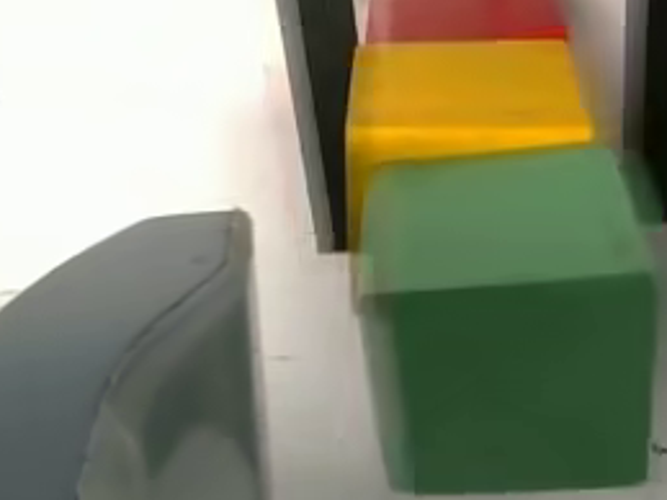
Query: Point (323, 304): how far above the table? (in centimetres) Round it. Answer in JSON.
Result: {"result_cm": 0}
